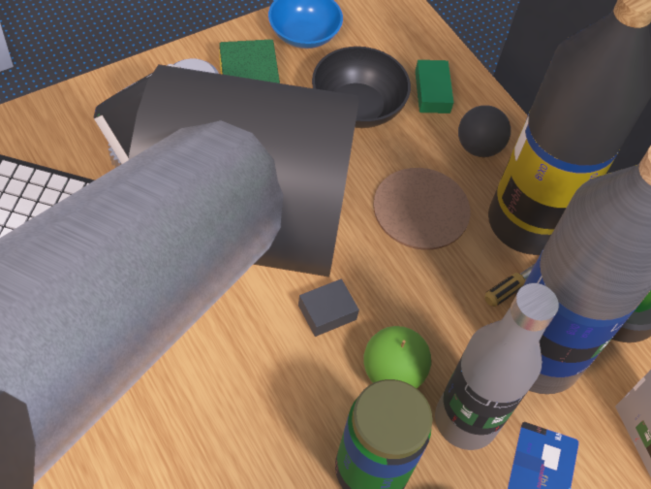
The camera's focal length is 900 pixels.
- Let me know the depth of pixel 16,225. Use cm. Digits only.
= 89.2
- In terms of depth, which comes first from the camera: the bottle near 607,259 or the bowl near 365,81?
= bottle
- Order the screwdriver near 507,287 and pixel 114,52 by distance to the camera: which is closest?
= screwdriver near 507,287
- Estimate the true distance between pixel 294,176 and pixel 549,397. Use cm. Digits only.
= 51.5
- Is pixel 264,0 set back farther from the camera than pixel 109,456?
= Yes
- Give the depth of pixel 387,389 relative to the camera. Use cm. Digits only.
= 70.7
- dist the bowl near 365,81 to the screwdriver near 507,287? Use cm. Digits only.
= 30.4
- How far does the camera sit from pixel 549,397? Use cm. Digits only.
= 86.2
